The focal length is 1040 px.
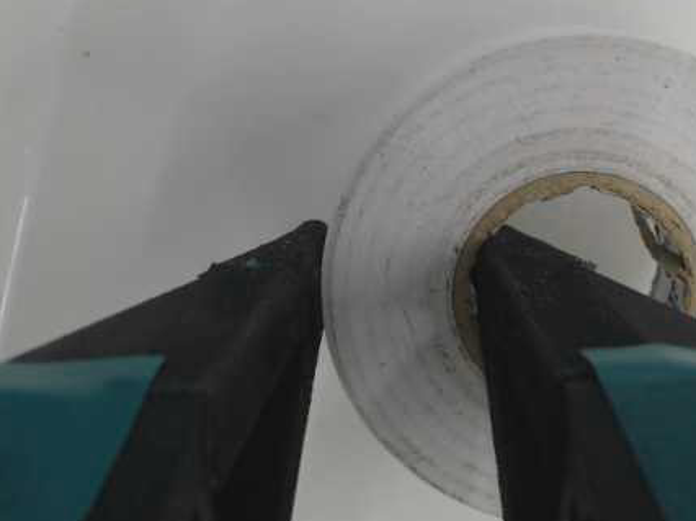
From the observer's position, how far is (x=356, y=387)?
0.14 m

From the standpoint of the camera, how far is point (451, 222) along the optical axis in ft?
0.44

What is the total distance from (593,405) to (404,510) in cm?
13.3

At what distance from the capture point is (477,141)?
13.2 cm

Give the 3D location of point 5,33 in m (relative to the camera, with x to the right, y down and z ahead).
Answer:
(-0.062, -0.041, 0.187)

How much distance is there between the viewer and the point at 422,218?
0.14m

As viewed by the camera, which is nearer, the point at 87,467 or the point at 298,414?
the point at 87,467

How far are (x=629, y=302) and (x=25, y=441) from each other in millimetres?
64

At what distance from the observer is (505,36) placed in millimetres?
189

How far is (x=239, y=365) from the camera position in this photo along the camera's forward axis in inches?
3.79

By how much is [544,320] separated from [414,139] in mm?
39

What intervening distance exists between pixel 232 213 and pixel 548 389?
0.12 m

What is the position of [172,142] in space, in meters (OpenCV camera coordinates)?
(-0.034, -0.023, 0.200)

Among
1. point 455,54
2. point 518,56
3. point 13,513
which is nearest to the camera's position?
point 13,513

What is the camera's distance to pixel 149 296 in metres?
0.21

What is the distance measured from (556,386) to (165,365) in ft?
0.11

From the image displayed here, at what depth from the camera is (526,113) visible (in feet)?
0.43

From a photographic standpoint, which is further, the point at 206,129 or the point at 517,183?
the point at 206,129

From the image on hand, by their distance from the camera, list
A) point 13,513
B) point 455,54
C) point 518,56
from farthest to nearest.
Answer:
point 455,54, point 518,56, point 13,513

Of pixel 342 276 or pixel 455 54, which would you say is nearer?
pixel 342 276

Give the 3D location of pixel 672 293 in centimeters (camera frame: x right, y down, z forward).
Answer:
(4.4, 0.5, 14.1)

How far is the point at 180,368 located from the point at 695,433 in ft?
0.14

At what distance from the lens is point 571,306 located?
10.7 centimetres
